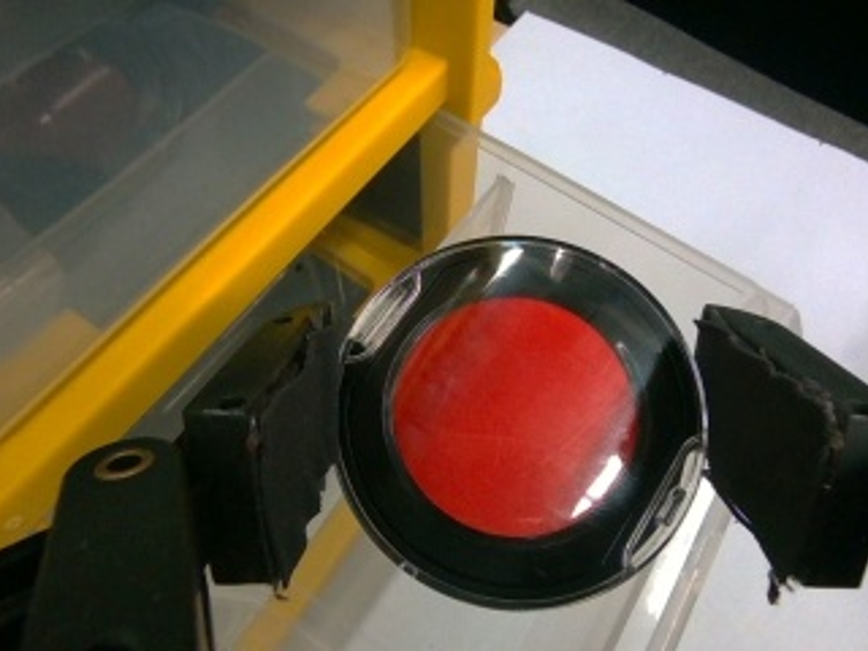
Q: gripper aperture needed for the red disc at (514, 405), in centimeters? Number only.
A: 3.4
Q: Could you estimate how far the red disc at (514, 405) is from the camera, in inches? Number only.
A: 3.4
